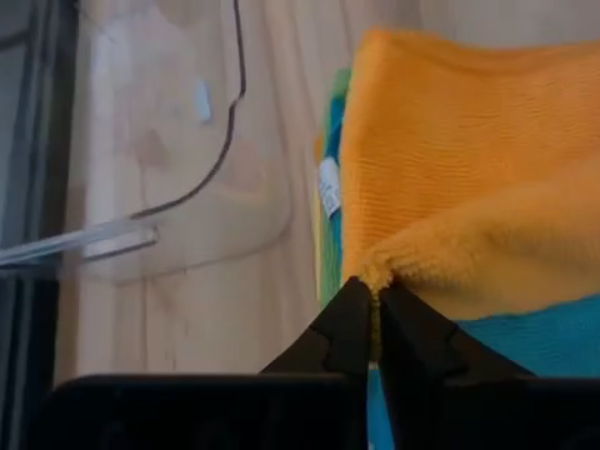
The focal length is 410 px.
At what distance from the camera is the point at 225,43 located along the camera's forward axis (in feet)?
1.01

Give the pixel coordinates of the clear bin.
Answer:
(165, 139)

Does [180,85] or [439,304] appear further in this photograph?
[180,85]

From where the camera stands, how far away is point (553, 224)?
0.396 feet

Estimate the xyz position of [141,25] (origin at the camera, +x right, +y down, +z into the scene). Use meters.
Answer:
(-0.126, -0.160, 0.338)

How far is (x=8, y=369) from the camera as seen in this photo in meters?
0.27

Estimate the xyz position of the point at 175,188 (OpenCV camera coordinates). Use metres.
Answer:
(-0.083, -0.025, 0.282)

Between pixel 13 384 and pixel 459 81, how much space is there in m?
0.30

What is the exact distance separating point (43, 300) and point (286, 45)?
0.780 feet

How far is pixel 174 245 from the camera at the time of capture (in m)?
0.27

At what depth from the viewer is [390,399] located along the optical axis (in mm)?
88

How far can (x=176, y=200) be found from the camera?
279 mm

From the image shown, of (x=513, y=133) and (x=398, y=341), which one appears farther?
(x=513, y=133)

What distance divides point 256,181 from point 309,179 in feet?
0.12

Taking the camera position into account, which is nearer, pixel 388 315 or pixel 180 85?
pixel 388 315

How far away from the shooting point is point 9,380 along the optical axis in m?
0.26

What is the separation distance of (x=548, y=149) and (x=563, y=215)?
4.2 cm

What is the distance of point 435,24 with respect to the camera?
0.863 ft
